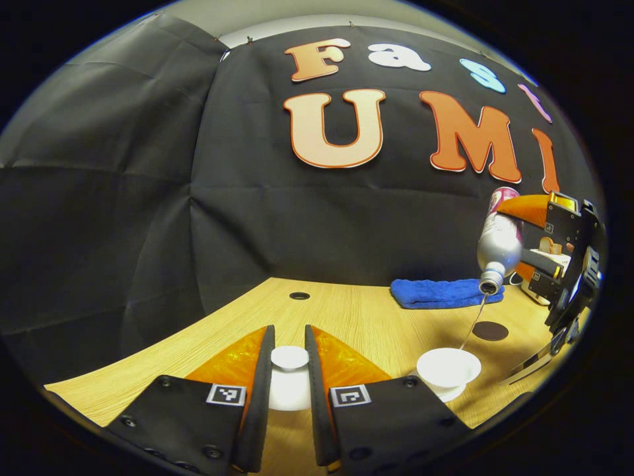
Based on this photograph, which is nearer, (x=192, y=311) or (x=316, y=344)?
(x=316, y=344)

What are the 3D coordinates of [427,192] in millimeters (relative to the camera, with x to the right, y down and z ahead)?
(331, -150, 554)

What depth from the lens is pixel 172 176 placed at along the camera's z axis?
0.490 metres

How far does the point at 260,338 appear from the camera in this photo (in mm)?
117

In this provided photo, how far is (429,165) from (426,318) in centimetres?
47.1

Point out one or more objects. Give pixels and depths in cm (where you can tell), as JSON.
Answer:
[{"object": "wooden table", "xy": [364, 318], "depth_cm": 43.8}, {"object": "white teacup lid", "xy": [288, 387], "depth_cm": 7.7}, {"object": "open white teacup", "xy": [448, 367]}, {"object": "bottle", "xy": [497, 244]}, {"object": "folded blue cloth", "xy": [444, 292], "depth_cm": 49.3}, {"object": "dark round coaster", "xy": [490, 330]}]

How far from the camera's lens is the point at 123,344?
0.304 meters

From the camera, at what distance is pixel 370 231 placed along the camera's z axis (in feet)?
2.019

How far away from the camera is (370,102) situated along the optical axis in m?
0.520

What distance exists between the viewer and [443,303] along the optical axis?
1.469ft

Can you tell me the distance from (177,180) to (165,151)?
117mm

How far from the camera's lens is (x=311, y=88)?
1.820 feet

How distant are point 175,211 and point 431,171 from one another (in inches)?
30.53

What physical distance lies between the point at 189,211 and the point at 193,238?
0.341 ft

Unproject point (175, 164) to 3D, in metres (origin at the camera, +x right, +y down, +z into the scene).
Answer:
(-0.413, -0.255, 0.493)

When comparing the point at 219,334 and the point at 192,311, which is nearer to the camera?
the point at 219,334

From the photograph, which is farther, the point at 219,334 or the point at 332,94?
the point at 332,94

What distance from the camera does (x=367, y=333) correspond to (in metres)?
0.366
